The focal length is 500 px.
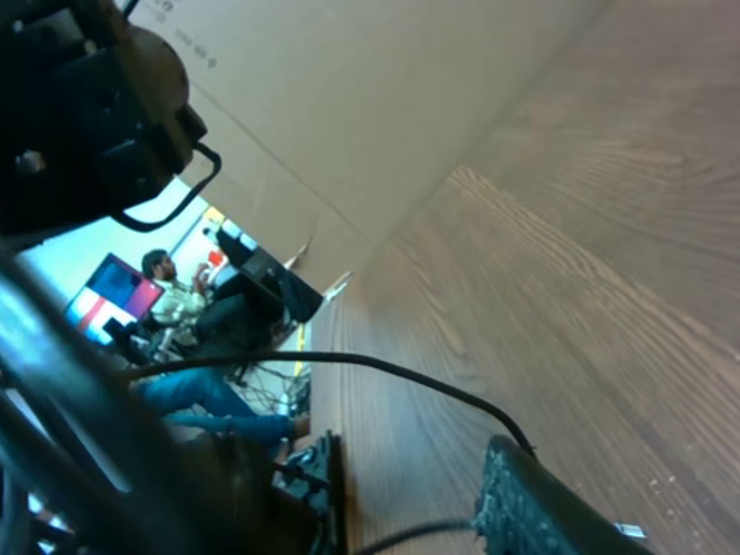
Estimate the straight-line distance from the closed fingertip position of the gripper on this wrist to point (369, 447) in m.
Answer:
0.51

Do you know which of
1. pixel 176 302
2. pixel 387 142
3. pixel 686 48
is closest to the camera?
pixel 686 48

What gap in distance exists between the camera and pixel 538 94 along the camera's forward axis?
33.39 inches

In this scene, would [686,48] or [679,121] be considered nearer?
[679,121]

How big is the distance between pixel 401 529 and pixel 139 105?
1.396ft

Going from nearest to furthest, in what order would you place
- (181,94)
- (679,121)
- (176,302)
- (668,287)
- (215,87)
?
(181,94) → (668,287) → (679,121) → (215,87) → (176,302)

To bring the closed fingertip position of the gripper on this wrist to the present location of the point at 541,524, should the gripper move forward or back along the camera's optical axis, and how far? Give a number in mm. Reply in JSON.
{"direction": "back", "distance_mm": 32}

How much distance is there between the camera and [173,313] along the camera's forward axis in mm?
3337

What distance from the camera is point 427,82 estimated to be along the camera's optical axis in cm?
89.2

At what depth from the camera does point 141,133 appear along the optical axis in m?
0.16

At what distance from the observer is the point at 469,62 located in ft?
2.92

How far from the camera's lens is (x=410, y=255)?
84.1cm

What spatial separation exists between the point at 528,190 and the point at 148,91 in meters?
0.58

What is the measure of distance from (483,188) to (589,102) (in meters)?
0.19

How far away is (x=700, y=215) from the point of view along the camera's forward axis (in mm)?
416

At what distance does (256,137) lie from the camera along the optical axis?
89.1 centimetres

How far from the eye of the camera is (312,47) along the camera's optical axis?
85.0 cm

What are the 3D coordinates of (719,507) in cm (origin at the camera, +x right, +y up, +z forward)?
(19.3, -12.8, 27.8)

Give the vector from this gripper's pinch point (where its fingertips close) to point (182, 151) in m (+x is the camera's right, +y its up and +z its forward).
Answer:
(-0.066, 0.079, 0.083)

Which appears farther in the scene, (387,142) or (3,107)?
(387,142)

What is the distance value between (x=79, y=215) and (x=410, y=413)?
45.6 cm

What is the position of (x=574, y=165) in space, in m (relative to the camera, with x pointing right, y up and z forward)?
(0.252, 0.138, 0.619)

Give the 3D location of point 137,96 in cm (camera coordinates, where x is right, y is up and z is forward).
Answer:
(-7.4, 5.8, 15.8)

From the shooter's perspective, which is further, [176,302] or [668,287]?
[176,302]

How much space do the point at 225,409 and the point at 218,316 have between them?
5.249ft

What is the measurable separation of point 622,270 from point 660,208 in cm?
7.0

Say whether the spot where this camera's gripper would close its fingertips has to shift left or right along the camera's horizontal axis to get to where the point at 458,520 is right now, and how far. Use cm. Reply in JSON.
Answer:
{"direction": "right", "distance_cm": 7.4}
